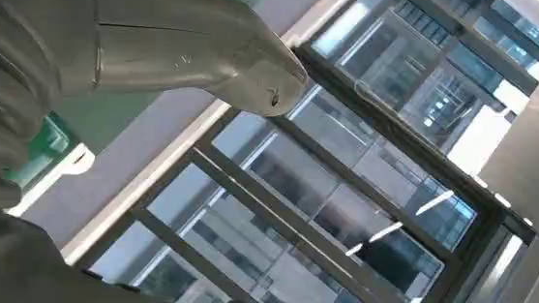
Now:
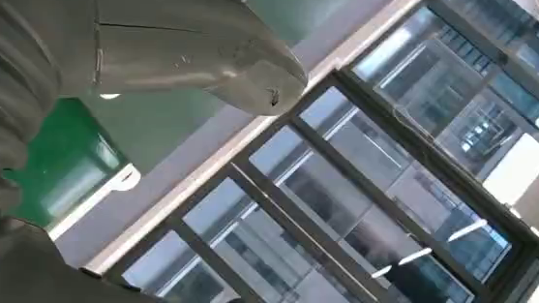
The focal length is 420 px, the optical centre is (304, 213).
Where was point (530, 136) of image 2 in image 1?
[489, 107]
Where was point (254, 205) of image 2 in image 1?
[222, 191]
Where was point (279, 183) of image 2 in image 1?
[245, 167]
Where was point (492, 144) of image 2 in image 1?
[453, 118]
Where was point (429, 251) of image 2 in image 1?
[399, 225]
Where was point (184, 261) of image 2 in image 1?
[153, 252]
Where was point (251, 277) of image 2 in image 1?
[223, 264]
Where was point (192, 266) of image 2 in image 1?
[162, 257]
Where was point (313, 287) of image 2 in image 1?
[286, 271]
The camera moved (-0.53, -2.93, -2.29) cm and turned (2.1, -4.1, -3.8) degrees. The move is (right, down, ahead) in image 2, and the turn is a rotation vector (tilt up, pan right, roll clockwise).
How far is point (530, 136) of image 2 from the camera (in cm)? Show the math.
Match in image 1: (489, 107)
Lens distortion: small
Without the rotation = (489, 107) rotated by (-2.1, 4.1, 3.8) degrees = (531, 134)
Disparity in y = 134 - 136 = -2 px, too small to triangulate
Depth ≈ 374.1 cm
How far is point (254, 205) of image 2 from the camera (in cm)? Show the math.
Match in image 1: (222, 191)
Lens distortion: small
Without the rotation = (222, 191) rotated by (-2.1, 4.1, 3.8) degrees = (254, 202)
Disparity in y = 202 - 205 = -3 px, too small to triangulate
Depth ≈ 346.4 cm
